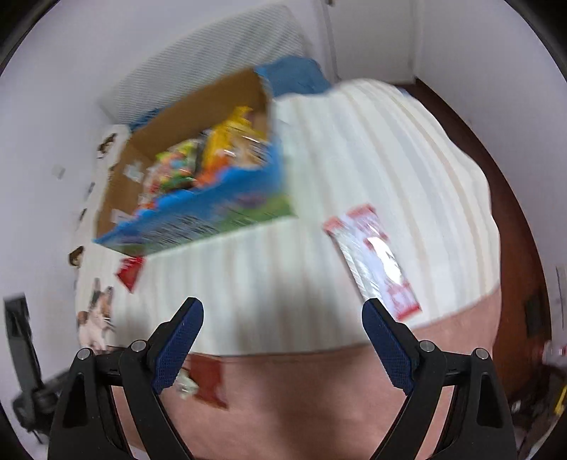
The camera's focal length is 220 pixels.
In the comparison between the spot at (258, 157) and the spot at (409, 305), the closer to the camera is the spot at (409, 305).
In the comparison between the spot at (454, 339) and the spot at (352, 119), the closer to the camera is the spot at (454, 339).
In the comparison between the spot at (246, 167) and the spot at (276, 58), the closer to the camera is the spot at (246, 167).
The distance between the lens and the spot at (145, 153) is 16.7 inches.
distance from the spot at (454, 339) to the spot at (246, 167) is roughly 14.5 inches
The spot at (258, 157) and the spot at (276, 58) sit about 52.4 inches from each other.
